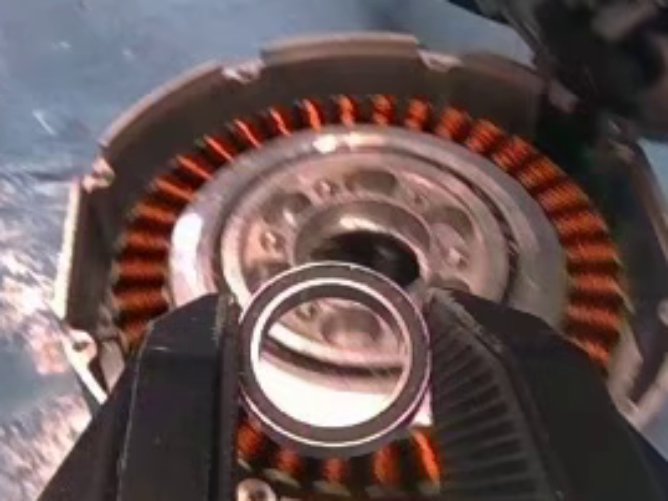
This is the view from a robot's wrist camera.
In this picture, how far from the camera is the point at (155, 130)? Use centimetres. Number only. 17
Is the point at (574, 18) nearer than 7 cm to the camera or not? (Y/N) N.
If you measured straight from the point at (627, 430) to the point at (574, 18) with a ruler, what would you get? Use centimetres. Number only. 10
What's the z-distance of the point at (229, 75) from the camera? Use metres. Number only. 0.18
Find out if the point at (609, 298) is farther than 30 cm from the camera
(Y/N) N.
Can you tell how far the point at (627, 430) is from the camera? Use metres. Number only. 0.08
